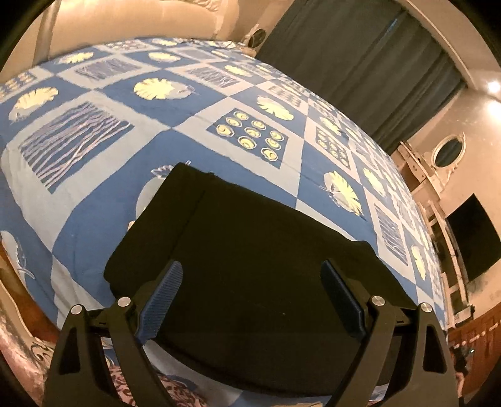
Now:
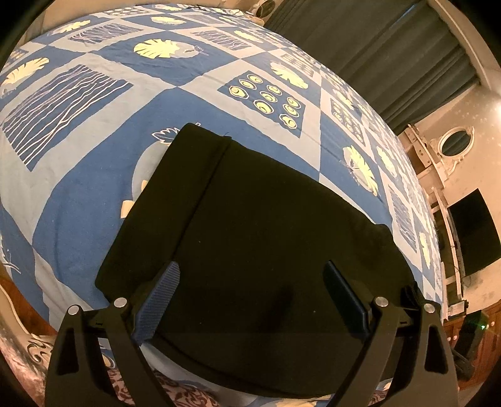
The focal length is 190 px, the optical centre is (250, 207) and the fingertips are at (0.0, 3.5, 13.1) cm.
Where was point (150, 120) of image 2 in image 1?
[148, 158]
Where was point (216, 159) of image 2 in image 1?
[199, 191]
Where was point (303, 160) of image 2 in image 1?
[281, 189]
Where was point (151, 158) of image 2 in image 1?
[150, 190]
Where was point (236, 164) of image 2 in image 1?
[215, 195]
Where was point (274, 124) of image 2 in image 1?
[255, 158]
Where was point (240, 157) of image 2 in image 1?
[219, 189]
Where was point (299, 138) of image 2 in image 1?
[279, 169]
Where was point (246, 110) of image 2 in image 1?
[230, 147]
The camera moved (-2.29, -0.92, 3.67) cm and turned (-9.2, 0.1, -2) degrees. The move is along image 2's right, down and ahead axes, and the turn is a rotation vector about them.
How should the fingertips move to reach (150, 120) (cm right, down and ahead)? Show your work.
Same point in image 1: (148, 158)
Lens distortion: too large to triangulate
Estimated depth ≈ 15.7 cm
Right of the camera ≈ -10.1 cm
Down from the camera ≈ -8.8 cm
Offset = (right, down, depth) - fingertips = (-10.1, -8.8, 15.7) - (0.0, 3.5, 13.1) = (-10.1, -12.3, 2.6) cm
Between the fingers? no
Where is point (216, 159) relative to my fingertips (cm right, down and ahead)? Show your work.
Same point in image 1: (199, 191)
Lens distortion: small
Without the rotation = (199, 191) rotated by (9.2, -0.1, 2) degrees = (198, 158)
Parallax in x = 198 - 216 = -18 px
Pixels from centre = 198 - 250 = -52 px
Depth = (focal length × move right - pixels from centre × move ahead) / parallax = (190 × (-2.29) - (-52) × 3.67) / (-18) = (-435.1 - (-190.84)) / (-18) = -244.26 / (-18) = 13.6 cm
Right of the camera ≈ -2.5 cm
Down from the camera ≈ -3.6 cm
Offset = (right, down, depth) - fingertips = (-2.5, -3.6, 13.6) - (0.0, 3.5, 13.1) = (-2.5, -7.1, 0.5) cm
Between the fingers? no
